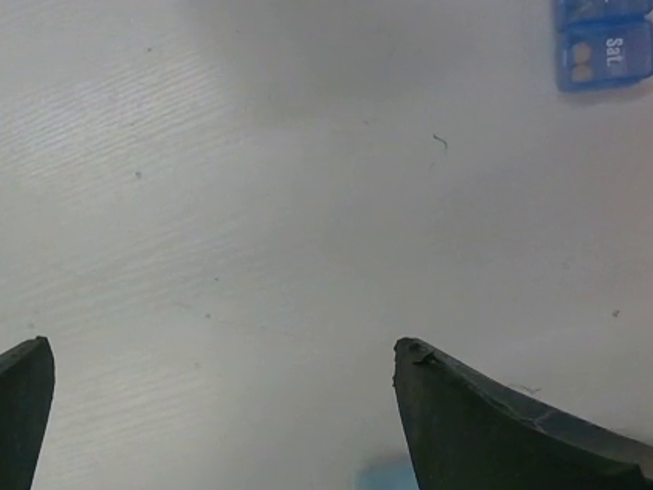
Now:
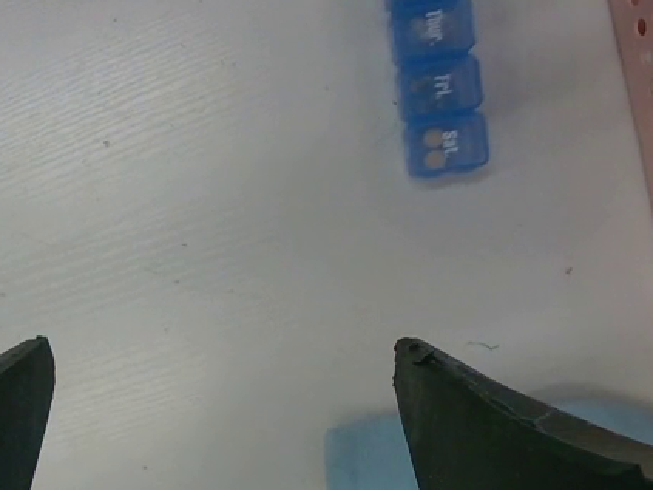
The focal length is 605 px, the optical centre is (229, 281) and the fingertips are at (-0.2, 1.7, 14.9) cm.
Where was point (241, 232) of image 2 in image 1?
[275, 267]
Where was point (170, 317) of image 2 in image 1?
[201, 352]
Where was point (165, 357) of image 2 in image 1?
[196, 393]
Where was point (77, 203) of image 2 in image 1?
[109, 235]
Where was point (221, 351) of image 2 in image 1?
[253, 388]
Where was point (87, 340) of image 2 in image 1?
[116, 374]
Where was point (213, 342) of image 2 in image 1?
[245, 378]
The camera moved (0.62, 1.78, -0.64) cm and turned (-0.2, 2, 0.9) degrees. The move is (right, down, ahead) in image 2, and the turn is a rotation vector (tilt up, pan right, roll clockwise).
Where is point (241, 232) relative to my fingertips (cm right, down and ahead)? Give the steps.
Same point in image 1: (275, 267)
Lens distortion: small
Corrected for the turn = (275, 267) rotated by (0.2, -2, -0.9) degrees = (254, 264)
Disparity in y = 264 − 232 = 32 px
Pixels from centre = 264 − 281 = -17 px
Depth = (focal length × move down − pixels from centre × move ahead) / disparity = (605 × 1.78 − (-17) × (-0.64)) / 32 = (1076.9 − 10.88) / 32 = 1066.02 / 32 = 33.3 cm
Right of the camera = (x − centre x) × depth / focal length = (241 − 229) × 33.3 / 605 = 0.7 cm
Down from the camera = (y − centre y) × depth / focal length = (232 − 281) × 33.3 / 605 = -2.7 cm
Offset = (right, down, depth) − fingertips = (0.7, -2.7, 33.3) − (-0.2, 1.7, 14.9) = (0.9, -4.4, 18.4) cm
Between the fingers? no
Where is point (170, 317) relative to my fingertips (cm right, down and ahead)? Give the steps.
Same point in image 1: (201, 352)
Lens distortion: small
Corrected for the turn = (201, 352) rotated by (0.2, -2, -0.9) degrees = (181, 351)
Disparity in y = 351 − 317 = 34 px
Pixels from centre = 351 − 281 = 70 px
Depth = (focal length × move down − pixels from centre × move ahead) / disparity = (605 × 1.78 − 70 × (-0.64)) / 34 = (1076.9 − (-44.8)) / 34 = 1121.7 / 34 = 33.0 cm
Right of the camera = (x − centre x) × depth / focal length = (170 − 229) × 33.0 / 605 = -3.2 cm
Down from the camera = (y − centre y) × depth / focal length = (317 − 281) × 33.0 / 605 = 2.0 cm
Offset = (right, down, depth) − fingertips = (-3.2, 2.0, 33.0) − (-0.2, 1.7, 14.9) = (-3.0, 0.3, 18.1) cm
Between the fingers? no
